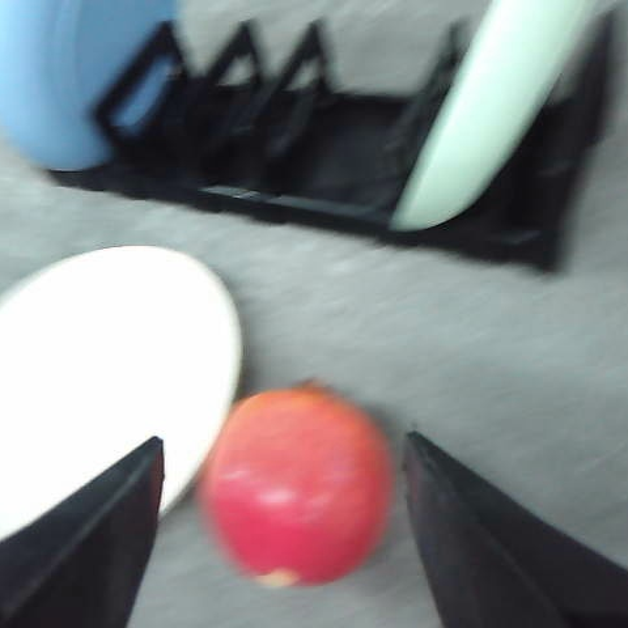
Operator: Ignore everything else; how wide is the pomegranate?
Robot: Around 0.075 metres
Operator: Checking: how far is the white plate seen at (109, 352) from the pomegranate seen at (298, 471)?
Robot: Around 0.196 metres
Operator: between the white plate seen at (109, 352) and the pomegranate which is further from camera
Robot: The white plate
